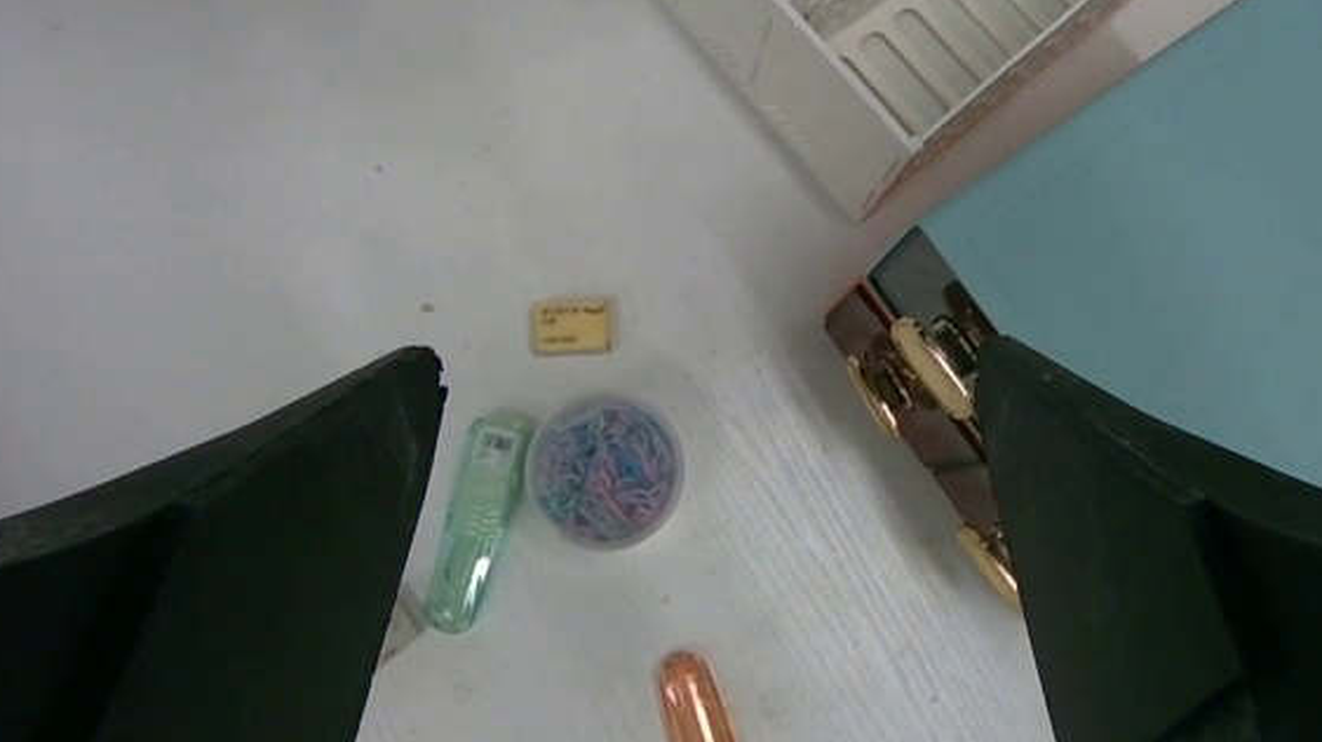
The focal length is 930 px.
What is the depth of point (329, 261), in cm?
40.8
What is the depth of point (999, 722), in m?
0.384
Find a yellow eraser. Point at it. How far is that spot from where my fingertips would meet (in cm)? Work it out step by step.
Where the fingertips would meet: pixel (706, 364), depth ≈ 14.9 cm
Yellow eraser: pixel (564, 325), depth ≈ 40.2 cm
Forward = object depth − fingertip depth = 40.2 − 14.9 = 25.3 cm
Right of the fingertips ≈ -7.0 cm
Down from the fingertips ≈ 1.6 cm
Total distance = √(forward² + right² + down²) = √(25.3² + (-7.0)² + 1.6²) = 26.3 cm
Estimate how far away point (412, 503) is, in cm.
13.6
